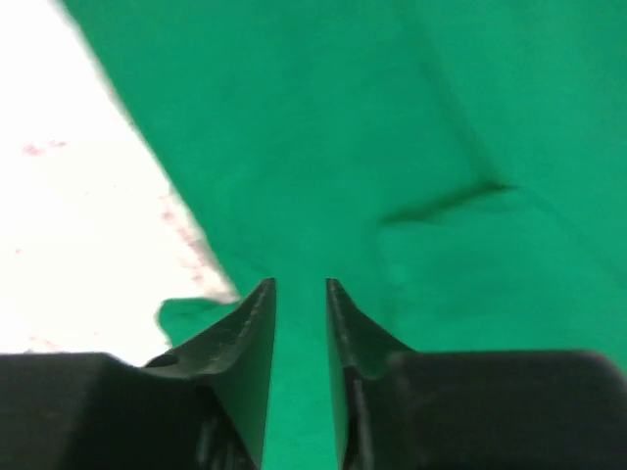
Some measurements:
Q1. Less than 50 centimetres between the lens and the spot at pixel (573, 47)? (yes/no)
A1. Yes

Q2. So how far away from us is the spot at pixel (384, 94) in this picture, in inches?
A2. 8.5 inches

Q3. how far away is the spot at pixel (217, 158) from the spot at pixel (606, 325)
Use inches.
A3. 10.3 inches

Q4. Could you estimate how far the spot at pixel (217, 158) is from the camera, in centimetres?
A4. 24.3 centimetres

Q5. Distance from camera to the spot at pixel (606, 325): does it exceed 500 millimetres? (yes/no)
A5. No

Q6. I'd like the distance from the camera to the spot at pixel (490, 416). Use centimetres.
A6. 3.0 centimetres

